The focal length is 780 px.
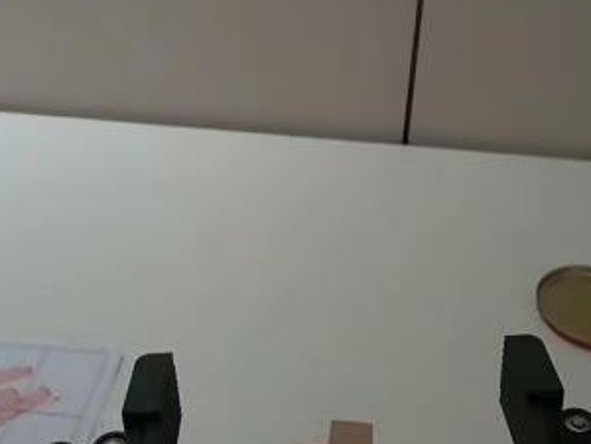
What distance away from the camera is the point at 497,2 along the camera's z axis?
484mm

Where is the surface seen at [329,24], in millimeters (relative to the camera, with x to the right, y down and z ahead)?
(23, -131, 508)

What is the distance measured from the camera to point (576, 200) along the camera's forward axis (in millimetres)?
505

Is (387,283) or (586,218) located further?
(586,218)

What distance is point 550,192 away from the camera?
0.510 metres

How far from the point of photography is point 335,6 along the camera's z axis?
19.68 inches

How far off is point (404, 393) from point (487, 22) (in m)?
0.248

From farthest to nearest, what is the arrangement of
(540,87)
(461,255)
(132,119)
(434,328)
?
(132,119) → (540,87) → (461,255) → (434,328)

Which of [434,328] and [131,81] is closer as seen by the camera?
[434,328]

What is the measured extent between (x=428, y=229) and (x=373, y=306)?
76mm

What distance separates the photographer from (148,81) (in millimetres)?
553

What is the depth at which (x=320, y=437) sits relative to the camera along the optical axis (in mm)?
371

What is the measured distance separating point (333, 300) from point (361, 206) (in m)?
0.084

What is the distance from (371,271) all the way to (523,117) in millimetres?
171

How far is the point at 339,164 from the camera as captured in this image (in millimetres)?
531

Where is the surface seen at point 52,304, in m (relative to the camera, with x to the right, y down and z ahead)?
(-0.134, 0.045, 0.436)

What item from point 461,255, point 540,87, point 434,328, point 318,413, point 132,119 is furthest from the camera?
point 132,119

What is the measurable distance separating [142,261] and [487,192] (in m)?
0.226

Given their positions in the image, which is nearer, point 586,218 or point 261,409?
point 261,409

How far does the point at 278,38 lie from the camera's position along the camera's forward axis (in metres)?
0.519

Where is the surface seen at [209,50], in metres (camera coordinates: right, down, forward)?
(-0.059, -0.119, 0.531)

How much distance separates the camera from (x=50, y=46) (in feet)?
1.791

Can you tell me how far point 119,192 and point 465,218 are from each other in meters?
0.224
